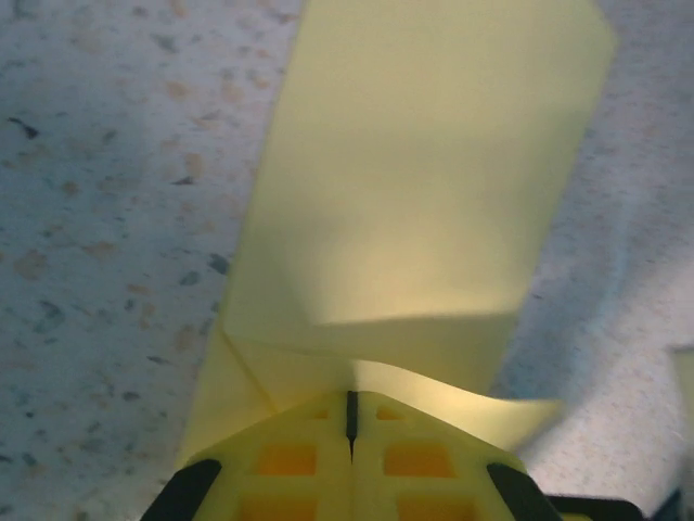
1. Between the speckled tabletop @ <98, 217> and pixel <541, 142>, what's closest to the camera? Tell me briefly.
The speckled tabletop @ <98, 217> sits closer.
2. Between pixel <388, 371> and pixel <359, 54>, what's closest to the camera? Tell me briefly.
Pixel <359, 54> sits closer.
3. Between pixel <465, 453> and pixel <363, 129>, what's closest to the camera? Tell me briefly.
Pixel <465, 453> sits closer.
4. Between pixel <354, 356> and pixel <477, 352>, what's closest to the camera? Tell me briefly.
Pixel <354, 356> sits closer.
